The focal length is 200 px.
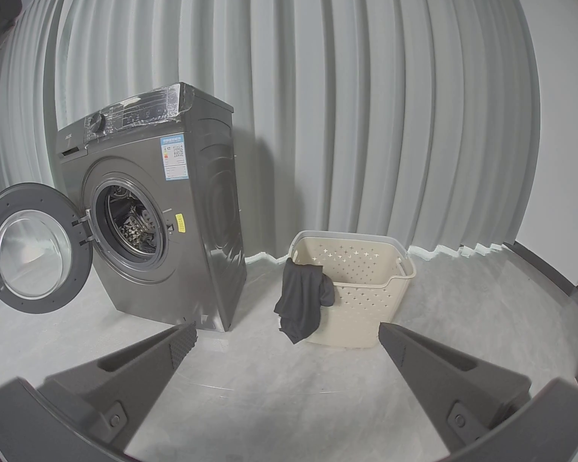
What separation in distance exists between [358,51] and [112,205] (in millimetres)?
1317

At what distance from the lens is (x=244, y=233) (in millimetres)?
1101

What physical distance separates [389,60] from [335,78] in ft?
1.00

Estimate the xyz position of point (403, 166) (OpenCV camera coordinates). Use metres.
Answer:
(0.652, -0.361, 0.992)

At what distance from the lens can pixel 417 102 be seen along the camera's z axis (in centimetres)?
80.7

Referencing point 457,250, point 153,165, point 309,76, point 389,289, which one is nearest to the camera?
point 153,165

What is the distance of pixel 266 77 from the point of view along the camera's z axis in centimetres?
76.9

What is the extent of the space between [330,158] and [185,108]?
759 mm

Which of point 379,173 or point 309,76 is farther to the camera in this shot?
point 379,173

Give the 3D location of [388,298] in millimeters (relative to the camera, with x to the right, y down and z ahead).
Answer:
(290, 197, 520)

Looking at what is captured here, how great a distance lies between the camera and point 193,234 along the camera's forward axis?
0.51 m

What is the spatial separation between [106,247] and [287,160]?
903 mm

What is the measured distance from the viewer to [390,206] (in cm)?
107.6

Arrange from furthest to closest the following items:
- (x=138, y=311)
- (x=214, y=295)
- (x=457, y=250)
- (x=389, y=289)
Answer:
(x=457, y=250), (x=138, y=311), (x=214, y=295), (x=389, y=289)

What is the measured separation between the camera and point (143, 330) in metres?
0.66

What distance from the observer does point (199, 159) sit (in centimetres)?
47.5

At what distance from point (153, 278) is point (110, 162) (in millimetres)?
409

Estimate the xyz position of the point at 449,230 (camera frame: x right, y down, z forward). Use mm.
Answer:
(1129, 1, 1149)

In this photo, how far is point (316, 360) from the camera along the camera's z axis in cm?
60.6

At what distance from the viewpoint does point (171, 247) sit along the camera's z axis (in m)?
0.54

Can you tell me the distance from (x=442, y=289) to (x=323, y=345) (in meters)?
0.74

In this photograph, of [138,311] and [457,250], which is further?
[457,250]

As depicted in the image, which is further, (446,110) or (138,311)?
(446,110)
